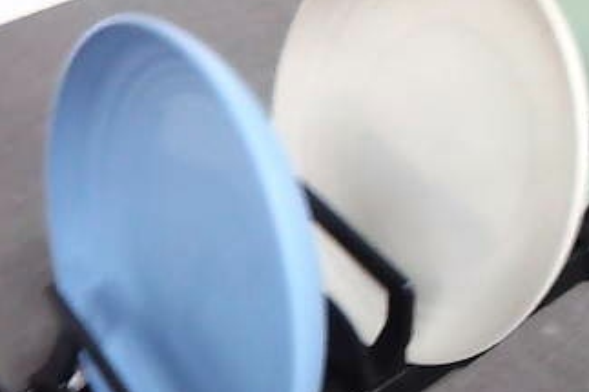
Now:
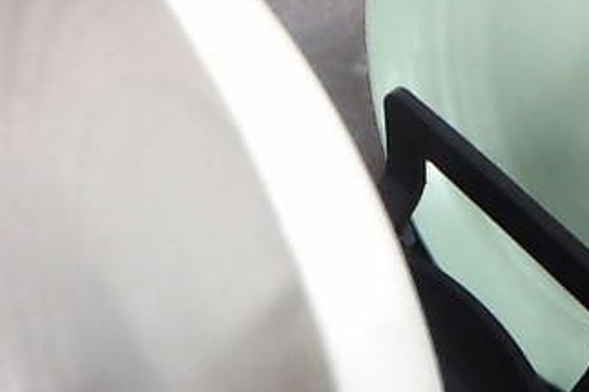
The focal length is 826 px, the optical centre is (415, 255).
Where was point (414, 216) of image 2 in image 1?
hidden
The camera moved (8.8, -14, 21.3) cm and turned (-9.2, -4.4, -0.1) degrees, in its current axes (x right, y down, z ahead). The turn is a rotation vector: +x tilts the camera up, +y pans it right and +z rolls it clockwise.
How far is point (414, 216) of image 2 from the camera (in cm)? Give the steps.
In image 1: hidden, so can't triangulate
Depth by eye ≈ 28.0 cm
